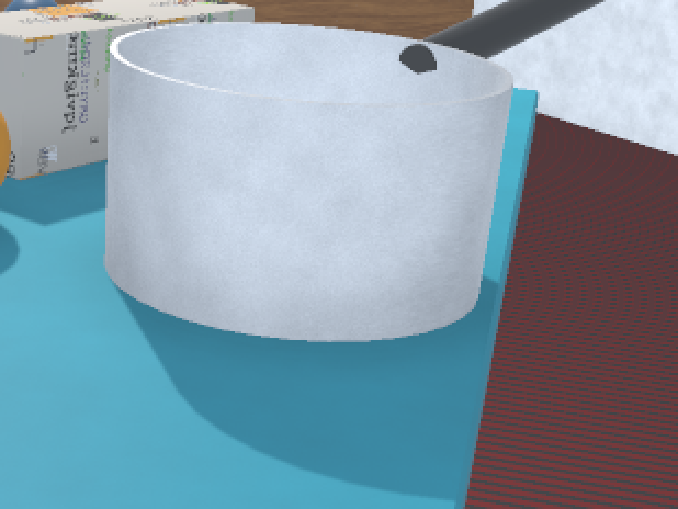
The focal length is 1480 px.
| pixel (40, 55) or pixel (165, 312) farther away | Pixel (40, 55). |
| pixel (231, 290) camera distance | 57cm. |
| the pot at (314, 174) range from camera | 56cm. |
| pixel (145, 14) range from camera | 82cm. |
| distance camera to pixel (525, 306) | 291cm. |
